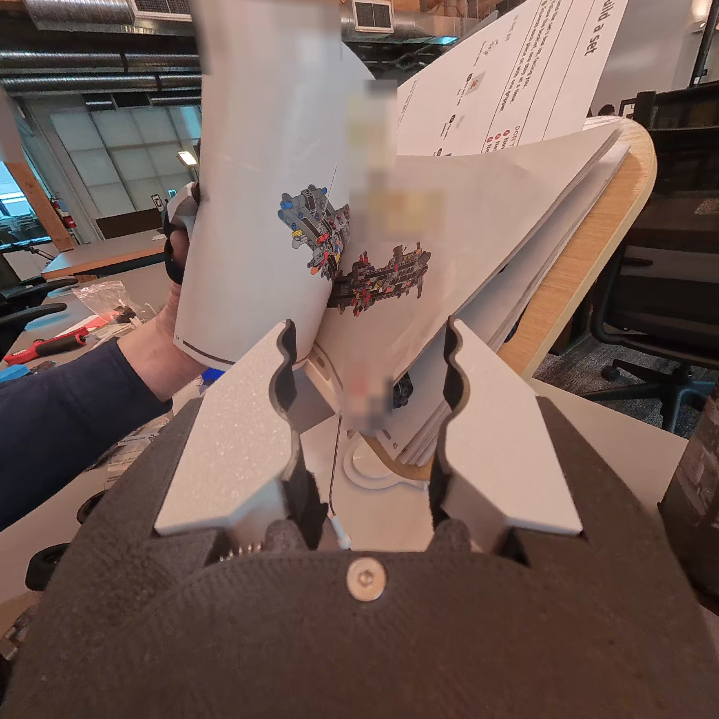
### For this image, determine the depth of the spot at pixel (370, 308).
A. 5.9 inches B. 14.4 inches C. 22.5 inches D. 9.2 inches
D.

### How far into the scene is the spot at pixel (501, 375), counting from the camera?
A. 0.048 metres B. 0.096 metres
B.

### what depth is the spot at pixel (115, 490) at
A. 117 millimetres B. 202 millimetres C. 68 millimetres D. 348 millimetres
C.

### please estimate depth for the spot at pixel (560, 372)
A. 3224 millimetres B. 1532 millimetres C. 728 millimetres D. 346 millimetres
B.

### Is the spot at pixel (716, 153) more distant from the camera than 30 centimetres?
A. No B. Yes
B.

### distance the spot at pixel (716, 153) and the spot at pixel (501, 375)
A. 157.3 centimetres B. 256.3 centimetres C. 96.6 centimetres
C.

